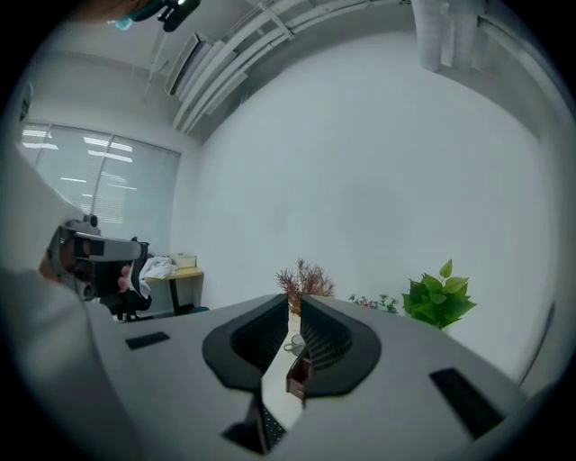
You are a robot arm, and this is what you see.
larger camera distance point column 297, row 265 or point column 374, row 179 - Point column 297, row 265.
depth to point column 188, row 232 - 163.8 centimetres.
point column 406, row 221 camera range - 38.6 centimetres.
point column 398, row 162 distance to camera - 40.1 centimetres.
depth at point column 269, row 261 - 72.1 centimetres.
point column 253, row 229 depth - 81.5 centimetres.
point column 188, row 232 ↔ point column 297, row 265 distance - 178.7 centimetres.
